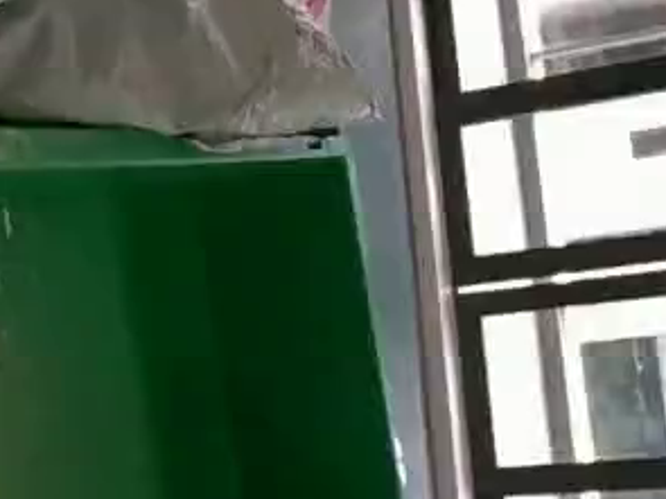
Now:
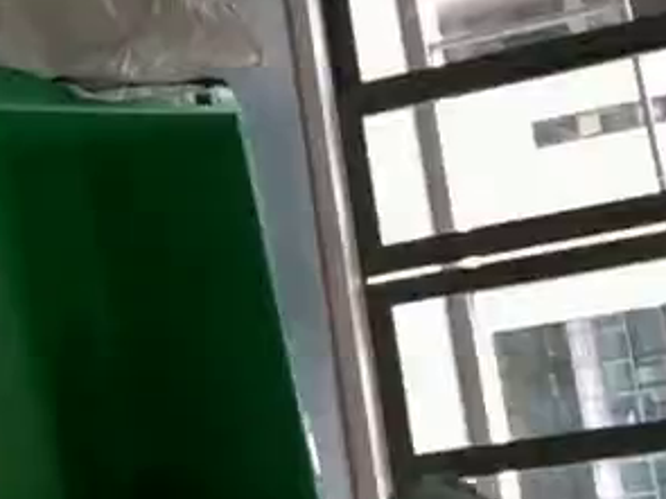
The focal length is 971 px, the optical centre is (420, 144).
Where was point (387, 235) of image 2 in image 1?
[479, 246]
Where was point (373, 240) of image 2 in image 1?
[466, 250]
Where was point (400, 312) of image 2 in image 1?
[489, 323]
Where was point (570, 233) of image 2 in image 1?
[665, 254]
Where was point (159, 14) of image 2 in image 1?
[278, 72]
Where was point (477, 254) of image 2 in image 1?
[569, 269]
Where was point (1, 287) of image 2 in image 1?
[115, 320]
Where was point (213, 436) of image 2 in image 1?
[307, 471]
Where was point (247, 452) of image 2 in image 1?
[339, 489]
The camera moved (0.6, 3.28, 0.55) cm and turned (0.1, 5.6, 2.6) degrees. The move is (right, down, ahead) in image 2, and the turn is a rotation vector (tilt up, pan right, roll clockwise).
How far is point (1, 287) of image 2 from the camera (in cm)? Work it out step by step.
Match in image 1: (115, 320)
Lens distortion: small
Corrected for the turn = (115, 320) rotated by (-0.1, -5.6, -2.6) degrees = (16, 345)
Disparity in y = 345 - 287 = 58 px
Pixels from centre = 345 - 144 = 201 px
Depth = (focal length × move down - pixels from centre × move ahead) / disparity = (971 × 3.28 - 201 × 0.55) / 58 = (3184.88 - 110.55) / 58 = 3074.33 / 58 = 53.0 cm
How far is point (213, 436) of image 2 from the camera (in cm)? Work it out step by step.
Match in image 1: (307, 471)
Lens distortion: small
Corrected for the turn = (307, 471) rotated by (-0.1, -5.6, -2.6) degrees = (225, 485)
Disparity in y = 485 - 436 = 49 px
Pixels from centre = 485 - 144 = 341 px
Depth = (focal length × move down - pixels from centre × move ahead) / disparity = (971 × 3.28 - 341 × 0.55) / 49 = (3184.88 - 187.55) / 49 = 2997.33 / 49 = 61.2 cm
